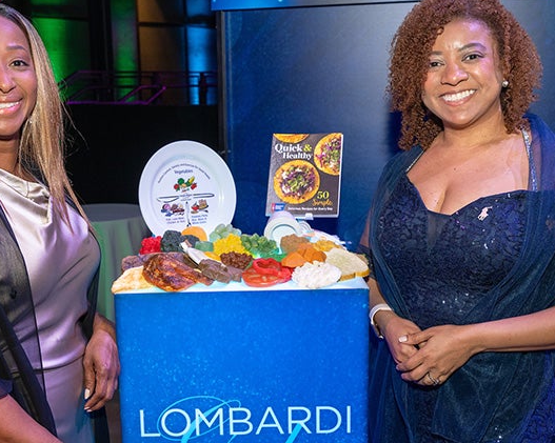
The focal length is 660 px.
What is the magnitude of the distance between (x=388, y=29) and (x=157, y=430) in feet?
4.77

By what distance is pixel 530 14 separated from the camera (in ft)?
6.90

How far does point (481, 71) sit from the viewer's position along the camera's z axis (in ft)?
4.97

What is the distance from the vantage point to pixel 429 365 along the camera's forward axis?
1.45 m

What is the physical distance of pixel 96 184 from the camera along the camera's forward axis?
6.75 metres

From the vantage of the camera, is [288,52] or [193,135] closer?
[288,52]

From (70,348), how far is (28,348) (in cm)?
13

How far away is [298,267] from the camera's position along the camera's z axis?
51.7 inches

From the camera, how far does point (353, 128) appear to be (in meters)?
2.26

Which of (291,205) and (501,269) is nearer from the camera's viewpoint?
(501,269)

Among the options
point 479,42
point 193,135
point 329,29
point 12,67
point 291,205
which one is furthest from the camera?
point 193,135

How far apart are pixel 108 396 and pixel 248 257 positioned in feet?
1.56

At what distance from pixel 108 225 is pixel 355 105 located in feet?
6.25

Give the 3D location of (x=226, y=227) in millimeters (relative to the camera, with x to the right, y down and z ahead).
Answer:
(-118, 14, 1525)

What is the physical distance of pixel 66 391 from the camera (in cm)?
138

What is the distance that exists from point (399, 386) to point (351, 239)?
2.58 feet

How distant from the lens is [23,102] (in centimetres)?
131

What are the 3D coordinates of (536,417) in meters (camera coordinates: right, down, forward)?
(0.58, 0.44, 1.53)

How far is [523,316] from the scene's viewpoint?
4.78 ft

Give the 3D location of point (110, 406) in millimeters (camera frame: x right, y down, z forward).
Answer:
(-926, 1024, 3627)

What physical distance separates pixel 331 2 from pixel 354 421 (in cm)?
132

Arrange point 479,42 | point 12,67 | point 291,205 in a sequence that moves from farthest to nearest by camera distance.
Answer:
point 291,205, point 479,42, point 12,67

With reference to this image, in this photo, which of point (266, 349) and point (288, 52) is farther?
point (288, 52)
